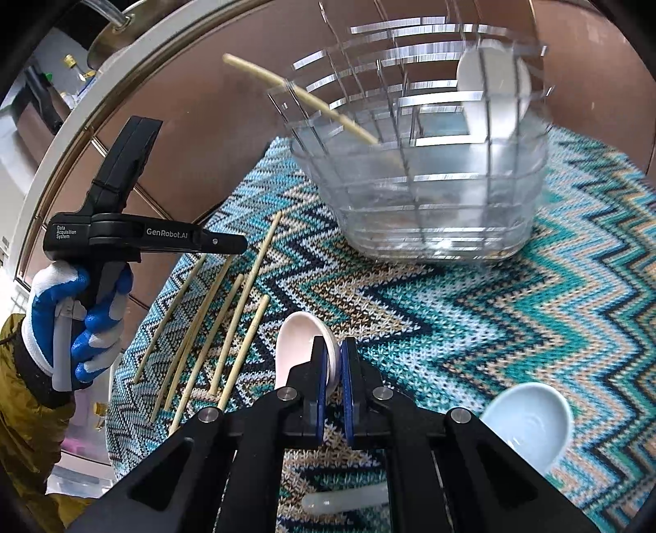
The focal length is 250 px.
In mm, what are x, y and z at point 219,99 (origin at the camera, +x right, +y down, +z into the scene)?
(-186, -292, 302)

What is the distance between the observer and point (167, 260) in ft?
1.540

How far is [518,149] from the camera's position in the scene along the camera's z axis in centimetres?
7.4

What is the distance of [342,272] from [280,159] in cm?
26.3

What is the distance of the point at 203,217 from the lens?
443mm

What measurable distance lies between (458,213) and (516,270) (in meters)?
0.063

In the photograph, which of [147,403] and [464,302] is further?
[147,403]

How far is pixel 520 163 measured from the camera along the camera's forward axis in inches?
3.09

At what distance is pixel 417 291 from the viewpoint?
0.156m

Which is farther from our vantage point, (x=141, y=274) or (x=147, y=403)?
(x=141, y=274)

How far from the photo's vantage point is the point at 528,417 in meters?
0.083

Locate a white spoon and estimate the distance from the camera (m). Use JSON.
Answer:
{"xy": [295, 340], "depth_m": 0.144}

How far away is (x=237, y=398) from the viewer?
164mm

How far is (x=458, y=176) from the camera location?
9.6 centimetres

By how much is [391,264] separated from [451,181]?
0.273 feet

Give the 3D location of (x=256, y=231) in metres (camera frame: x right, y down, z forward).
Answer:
(-0.086, -0.053, 0.266)

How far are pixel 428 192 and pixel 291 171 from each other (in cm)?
24.4

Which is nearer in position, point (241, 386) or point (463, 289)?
point (463, 289)
